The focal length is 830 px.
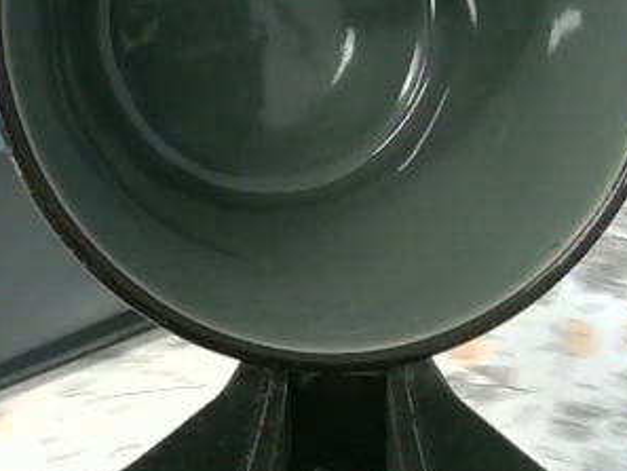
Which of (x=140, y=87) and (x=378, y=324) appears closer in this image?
(x=378, y=324)

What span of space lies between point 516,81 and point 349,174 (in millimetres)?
34

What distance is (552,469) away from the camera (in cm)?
34.2

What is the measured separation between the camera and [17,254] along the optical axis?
0.436 metres

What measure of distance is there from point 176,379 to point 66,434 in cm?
7.2

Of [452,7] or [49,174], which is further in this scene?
[452,7]

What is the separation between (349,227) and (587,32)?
48 millimetres

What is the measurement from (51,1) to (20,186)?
0.344m

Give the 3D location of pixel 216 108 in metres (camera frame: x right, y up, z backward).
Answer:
(-0.016, 0.022, -0.143)

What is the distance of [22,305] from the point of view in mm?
435

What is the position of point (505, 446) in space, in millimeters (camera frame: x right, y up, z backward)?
(22, -24, -92)

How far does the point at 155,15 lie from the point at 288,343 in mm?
60

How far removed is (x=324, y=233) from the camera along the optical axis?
0.137 m

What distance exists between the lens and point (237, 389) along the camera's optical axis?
0.374ft

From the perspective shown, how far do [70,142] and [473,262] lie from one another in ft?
0.191

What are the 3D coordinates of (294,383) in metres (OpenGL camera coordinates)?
(-0.003, -0.021, -0.120)

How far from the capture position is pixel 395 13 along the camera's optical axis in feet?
0.465

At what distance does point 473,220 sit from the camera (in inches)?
4.86

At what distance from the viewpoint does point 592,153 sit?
0.112 meters

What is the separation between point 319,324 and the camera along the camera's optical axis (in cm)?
11.6

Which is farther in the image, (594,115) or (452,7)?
(452,7)
